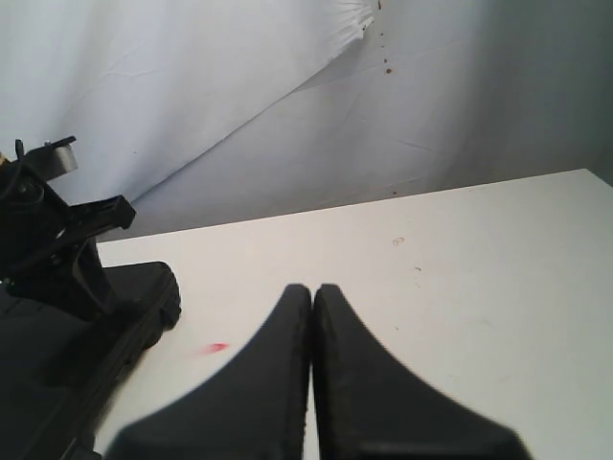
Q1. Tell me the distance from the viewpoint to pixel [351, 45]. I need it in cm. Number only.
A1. 85.3

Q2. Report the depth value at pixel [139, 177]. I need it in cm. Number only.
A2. 98.5

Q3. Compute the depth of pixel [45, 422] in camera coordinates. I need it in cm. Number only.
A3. 33.2

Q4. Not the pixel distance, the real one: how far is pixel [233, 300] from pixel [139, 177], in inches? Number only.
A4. 21.7

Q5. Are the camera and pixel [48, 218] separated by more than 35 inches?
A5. No

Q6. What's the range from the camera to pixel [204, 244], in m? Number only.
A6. 0.675

